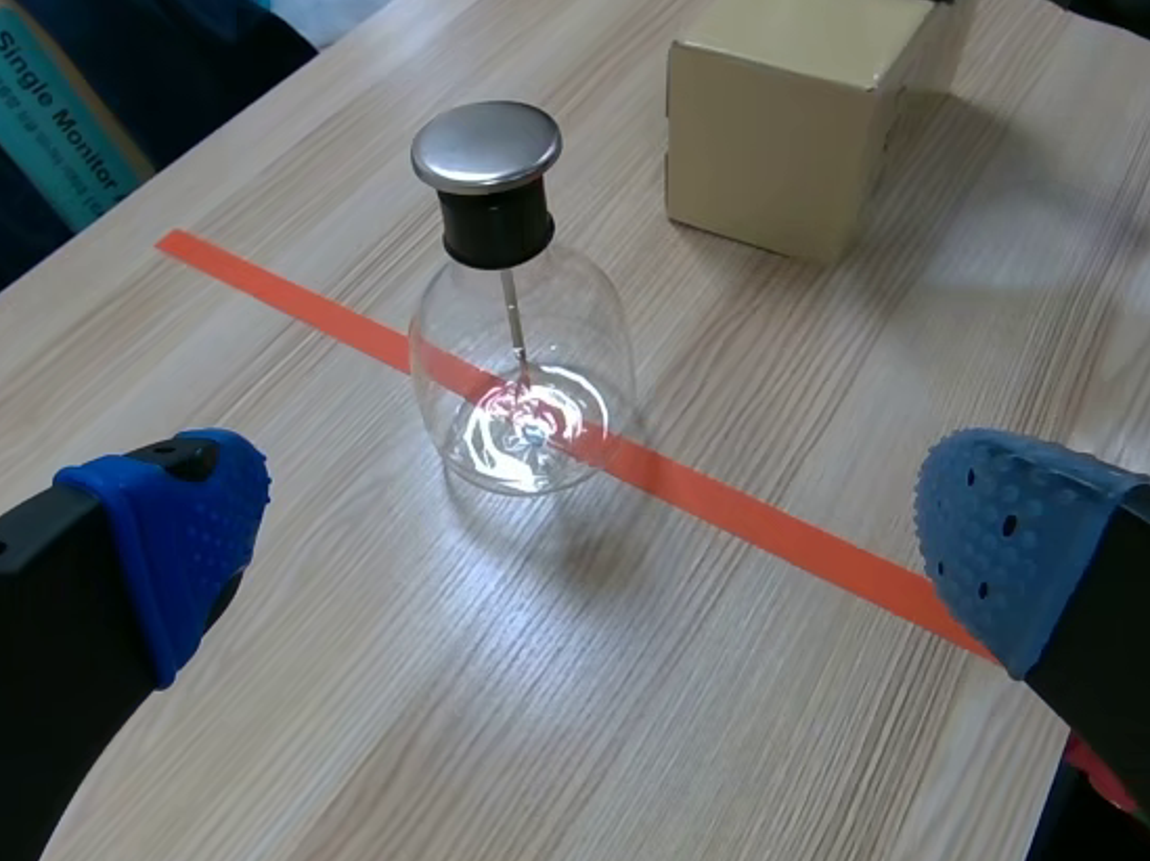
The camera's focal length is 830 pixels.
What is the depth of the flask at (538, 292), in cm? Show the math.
Real size ≈ 7.7 cm
Endpoints: (416, 315), (608, 280)
Size in the image = √((608 − 416)² + (315 − 280)²) = 195 px
Depth = focal length × real size ÷ size in the image = 830 × 7.7 ÷ 195 = 32.8 cm
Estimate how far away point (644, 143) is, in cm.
50.4
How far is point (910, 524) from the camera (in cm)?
33.0
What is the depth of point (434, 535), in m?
0.360
